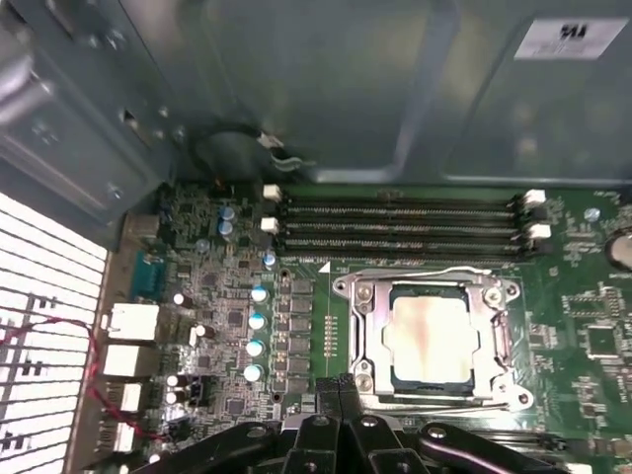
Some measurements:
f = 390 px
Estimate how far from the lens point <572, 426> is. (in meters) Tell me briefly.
In camera coordinates, point <572, 426> has a depth of 0.194m.
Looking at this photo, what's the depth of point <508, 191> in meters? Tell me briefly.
In this image, the depth of point <508, 191> is roughly 0.232m.
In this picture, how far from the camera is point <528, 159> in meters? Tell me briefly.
Judging by eye, point <528, 159> is 0.209m from the camera.
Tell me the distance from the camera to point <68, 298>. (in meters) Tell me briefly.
From the viewpoint of this photo, point <68, 298> is 0.165m away.
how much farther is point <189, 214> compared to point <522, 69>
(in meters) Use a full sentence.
Compared with point <522, 69>, point <189, 214> is farther from the lens by 0.090m.
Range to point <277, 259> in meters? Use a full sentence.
From where the picture was taken, point <277, 259> is about 0.226m away.
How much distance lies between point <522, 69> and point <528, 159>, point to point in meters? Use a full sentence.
A straight line from point <522, 69> to point <528, 159> would be 0.074m long.
